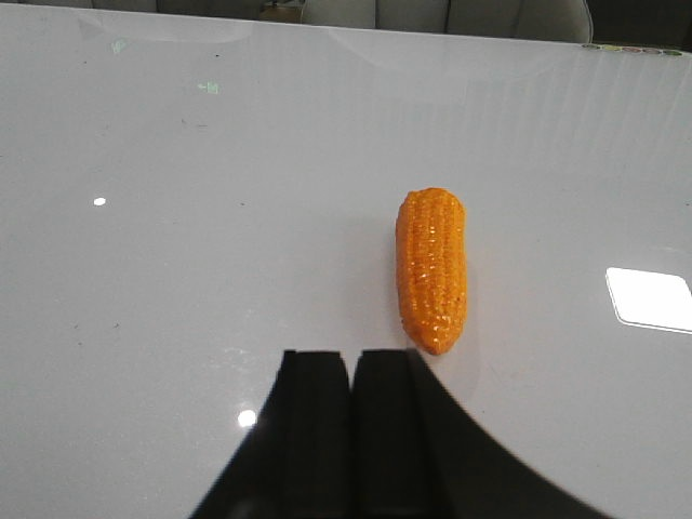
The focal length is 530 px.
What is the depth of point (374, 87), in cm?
64.7
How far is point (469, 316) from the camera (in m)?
0.335
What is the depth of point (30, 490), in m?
0.240
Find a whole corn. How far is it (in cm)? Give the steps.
Pixel: (433, 269)
Endpoints: (396, 271), (466, 271)
Size in pixels = 466 − 396 = 70 px
Real size ≈ 4.1 cm
Distance from the camera = focal length × real size / size in pixels = 530 × 4.1 / 70 = 31.0 cm
